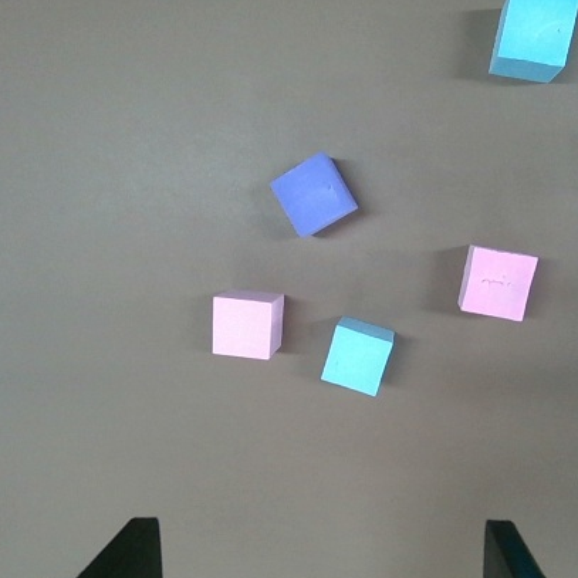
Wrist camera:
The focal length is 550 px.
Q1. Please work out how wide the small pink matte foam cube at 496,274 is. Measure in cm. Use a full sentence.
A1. The width of the small pink matte foam cube at 496,274 is 6.3 cm.

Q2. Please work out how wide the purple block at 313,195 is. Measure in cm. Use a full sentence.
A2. The width of the purple block at 313,195 is 6.1 cm.

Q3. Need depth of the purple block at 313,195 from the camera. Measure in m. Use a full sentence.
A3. In this image, the depth of the purple block at 313,195 is roughly 0.528 m.

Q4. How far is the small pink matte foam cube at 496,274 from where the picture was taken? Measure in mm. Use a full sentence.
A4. The depth of the small pink matte foam cube at 496,274 is 529 mm.

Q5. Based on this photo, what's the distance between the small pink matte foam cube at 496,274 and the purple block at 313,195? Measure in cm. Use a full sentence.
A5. The Euclidean distance from the small pink matte foam cube at 496,274 to the purple block at 313,195 measures 19.2 cm.

